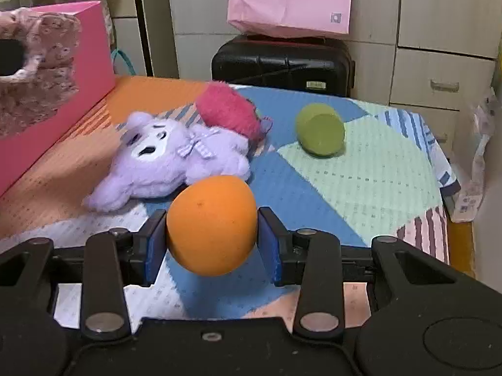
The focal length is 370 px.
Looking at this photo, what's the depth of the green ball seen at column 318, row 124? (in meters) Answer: 0.283 meters.
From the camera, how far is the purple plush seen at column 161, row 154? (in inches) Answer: 10.1 inches.
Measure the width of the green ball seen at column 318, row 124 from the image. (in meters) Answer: 0.041 meters.
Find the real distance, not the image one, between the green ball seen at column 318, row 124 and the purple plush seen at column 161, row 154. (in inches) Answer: 5.0 inches.
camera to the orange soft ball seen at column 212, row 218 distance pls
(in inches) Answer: 5.0 inches.
